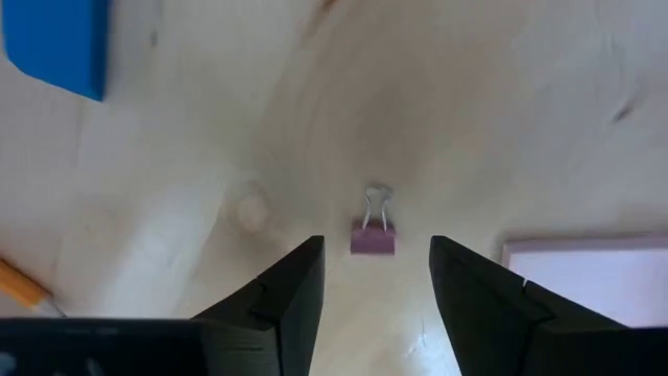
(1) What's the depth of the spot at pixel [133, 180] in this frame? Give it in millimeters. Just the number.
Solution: 107
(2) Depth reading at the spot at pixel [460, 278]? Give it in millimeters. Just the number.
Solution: 81
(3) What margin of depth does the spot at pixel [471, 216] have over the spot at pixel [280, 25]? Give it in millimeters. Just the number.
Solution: 30
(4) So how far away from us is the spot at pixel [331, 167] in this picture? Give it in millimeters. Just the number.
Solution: 107
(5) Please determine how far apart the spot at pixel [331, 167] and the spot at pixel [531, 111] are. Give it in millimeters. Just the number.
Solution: 62
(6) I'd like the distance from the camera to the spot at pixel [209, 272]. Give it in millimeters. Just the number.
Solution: 126
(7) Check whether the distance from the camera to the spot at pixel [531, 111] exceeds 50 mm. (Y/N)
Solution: Y
